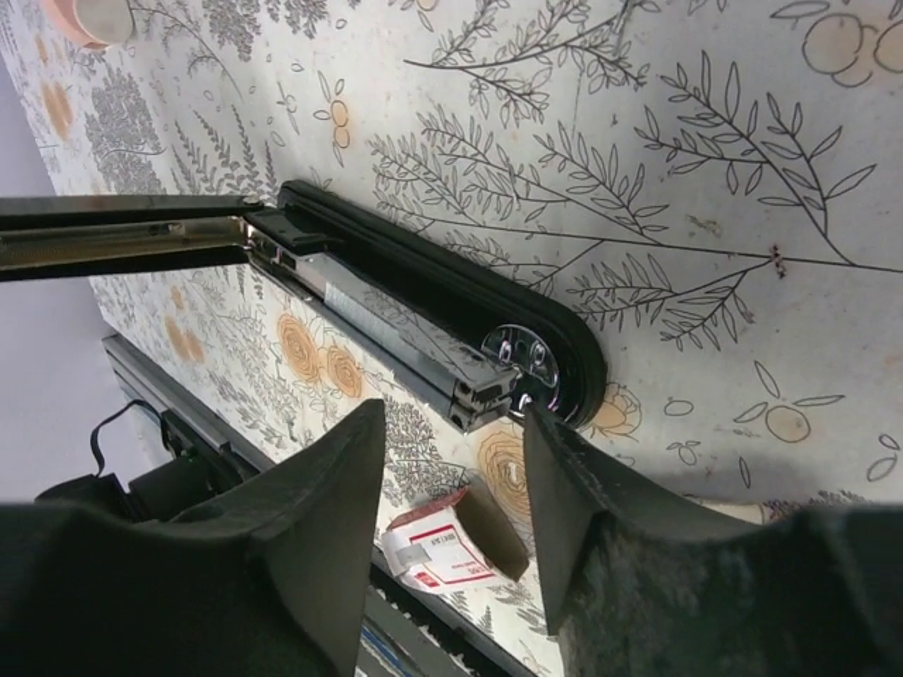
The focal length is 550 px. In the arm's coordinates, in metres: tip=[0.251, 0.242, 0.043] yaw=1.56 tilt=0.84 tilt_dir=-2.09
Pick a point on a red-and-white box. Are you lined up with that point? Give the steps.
Red-and-white box: pixel (453, 543)
Spot straight below the gripper: (460, 410)
Offset right in the picture ≈ -0.020 m
Offset up in the picture ≈ -0.082 m
Picture right, in the arm's axes = (cos(yaw), sin(yaw)) = (cos(1.56), sin(1.56)) = (0.011, 1.000)
Picture up, in the arm's axes = (-sin(yaw), cos(yaw)) = (-1.000, 0.011)
Move = offset right × picture right + offset up × picture up = -0.020 × (0.011, 1.000) + (-0.082) × (-1.000, 0.011) = (0.082, -0.021) m
Target = tip + move = (0.251, 0.242) + (0.082, -0.021) = (0.333, 0.221) m
Distance to move = √(0.082² + (-0.021)²) = 0.085 m
Lined up (within 0.02 m)? 0.085 ≥ 0.02, so no
